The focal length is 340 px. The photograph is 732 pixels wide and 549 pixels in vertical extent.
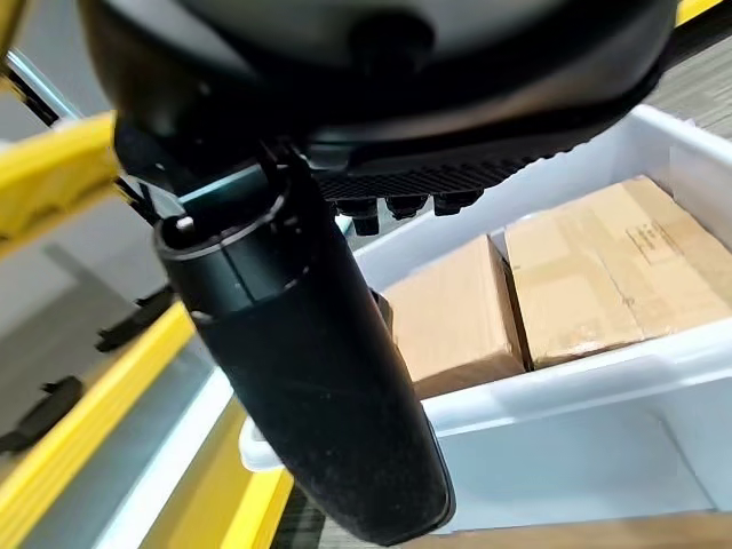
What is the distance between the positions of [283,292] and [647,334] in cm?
36.2

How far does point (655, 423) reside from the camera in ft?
0.716

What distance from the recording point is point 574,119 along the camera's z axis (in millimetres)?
54

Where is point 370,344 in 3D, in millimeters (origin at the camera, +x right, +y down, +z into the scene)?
(1, 13, 73)

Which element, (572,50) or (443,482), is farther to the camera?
(443,482)

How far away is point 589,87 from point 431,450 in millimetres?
86

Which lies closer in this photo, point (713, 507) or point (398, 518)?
point (398, 518)

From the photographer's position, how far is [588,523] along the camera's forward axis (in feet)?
1.138

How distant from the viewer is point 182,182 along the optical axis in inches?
2.24

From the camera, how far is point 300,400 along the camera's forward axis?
70 mm

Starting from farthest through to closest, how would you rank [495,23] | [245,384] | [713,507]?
[713,507], [245,384], [495,23]

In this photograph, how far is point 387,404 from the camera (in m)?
0.078

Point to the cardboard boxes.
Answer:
[595,276]

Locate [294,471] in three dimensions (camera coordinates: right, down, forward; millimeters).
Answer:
(-17, 45, 83)

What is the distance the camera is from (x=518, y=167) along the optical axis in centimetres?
7.0

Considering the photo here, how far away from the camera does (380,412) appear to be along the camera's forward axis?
0.255ft
